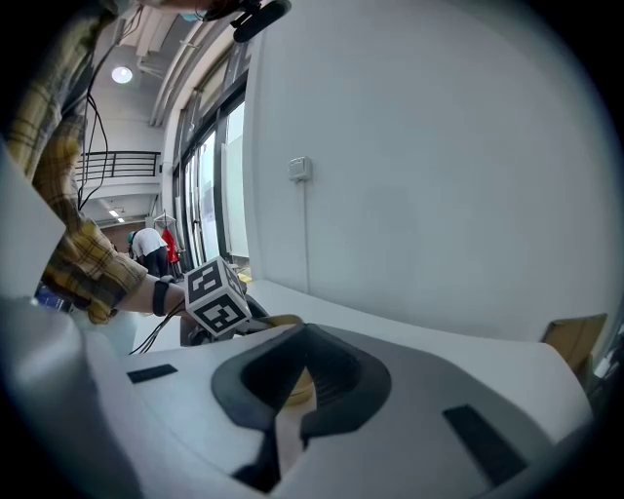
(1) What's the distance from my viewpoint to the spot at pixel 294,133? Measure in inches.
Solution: About 21.2 in.
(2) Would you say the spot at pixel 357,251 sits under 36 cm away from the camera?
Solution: No.
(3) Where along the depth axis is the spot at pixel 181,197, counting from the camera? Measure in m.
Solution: About 2.216 m.
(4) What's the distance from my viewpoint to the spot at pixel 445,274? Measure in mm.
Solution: About 348 mm.
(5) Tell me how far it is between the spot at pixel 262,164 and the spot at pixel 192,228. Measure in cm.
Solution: About 211.4 cm.
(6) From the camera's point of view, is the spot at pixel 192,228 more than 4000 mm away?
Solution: No.
